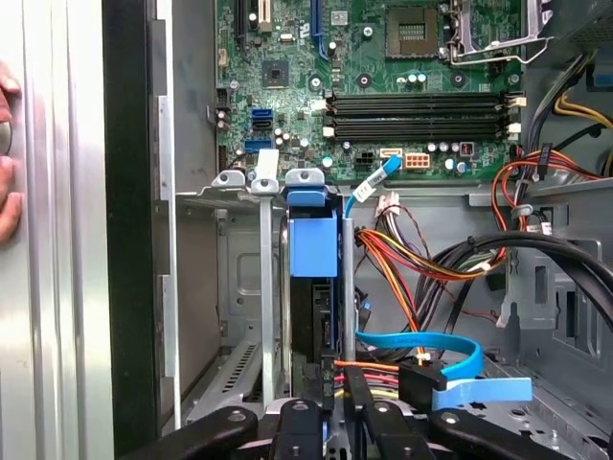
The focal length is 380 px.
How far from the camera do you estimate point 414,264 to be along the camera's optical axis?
0.807ft

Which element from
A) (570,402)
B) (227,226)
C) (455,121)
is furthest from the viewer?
(227,226)

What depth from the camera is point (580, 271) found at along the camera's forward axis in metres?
0.210

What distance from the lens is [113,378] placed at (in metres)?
0.157

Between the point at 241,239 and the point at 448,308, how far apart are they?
0.606ft

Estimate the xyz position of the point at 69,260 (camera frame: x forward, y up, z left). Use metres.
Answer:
(0.335, -0.023, 0.212)

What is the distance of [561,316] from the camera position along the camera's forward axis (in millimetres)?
307

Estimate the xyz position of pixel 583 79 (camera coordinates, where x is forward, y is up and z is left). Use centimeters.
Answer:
(30.5, 12.7, -22.5)

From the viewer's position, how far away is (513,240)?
245 millimetres

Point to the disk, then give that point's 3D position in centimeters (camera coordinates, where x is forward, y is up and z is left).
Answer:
(313,287), at (17.3, -2.4, -0.3)

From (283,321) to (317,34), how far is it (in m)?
0.231

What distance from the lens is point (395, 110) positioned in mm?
296

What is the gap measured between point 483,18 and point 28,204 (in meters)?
0.417

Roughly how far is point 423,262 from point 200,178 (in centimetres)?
16.7

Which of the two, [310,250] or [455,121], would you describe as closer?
[310,250]

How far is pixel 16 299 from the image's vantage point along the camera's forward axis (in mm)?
338

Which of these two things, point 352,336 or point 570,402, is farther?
point 570,402

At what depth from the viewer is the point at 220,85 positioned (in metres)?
0.307
